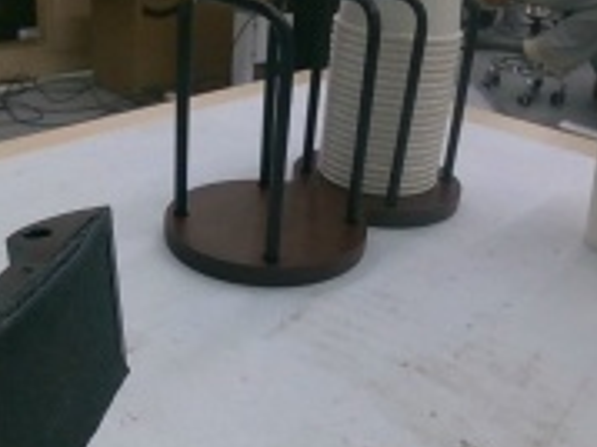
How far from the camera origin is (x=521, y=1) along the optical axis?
3.232 meters

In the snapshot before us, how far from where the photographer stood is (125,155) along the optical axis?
0.486 metres

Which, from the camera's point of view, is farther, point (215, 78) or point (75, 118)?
point (215, 78)

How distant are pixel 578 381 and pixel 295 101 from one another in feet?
1.303

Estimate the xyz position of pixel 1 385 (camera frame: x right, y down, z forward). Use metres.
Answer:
(-0.030, 0.016, 0.074)

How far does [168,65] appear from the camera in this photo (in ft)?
9.110

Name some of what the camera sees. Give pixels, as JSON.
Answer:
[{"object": "holder", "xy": [261, 228]}]

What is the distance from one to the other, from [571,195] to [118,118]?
33.6 cm

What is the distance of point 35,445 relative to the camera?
8.1 centimetres

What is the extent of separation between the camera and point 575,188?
50.7 centimetres

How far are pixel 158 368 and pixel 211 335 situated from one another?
31 millimetres

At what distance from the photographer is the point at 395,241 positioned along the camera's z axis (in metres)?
0.404

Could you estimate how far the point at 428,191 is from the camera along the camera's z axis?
44.5cm

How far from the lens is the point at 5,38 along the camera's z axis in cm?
282.4

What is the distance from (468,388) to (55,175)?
28.7 centimetres

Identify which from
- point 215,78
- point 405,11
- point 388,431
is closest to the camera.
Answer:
point 388,431

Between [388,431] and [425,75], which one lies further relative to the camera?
[425,75]

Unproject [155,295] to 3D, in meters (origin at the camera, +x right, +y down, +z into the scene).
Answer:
(-0.065, 0.033, 0.334)
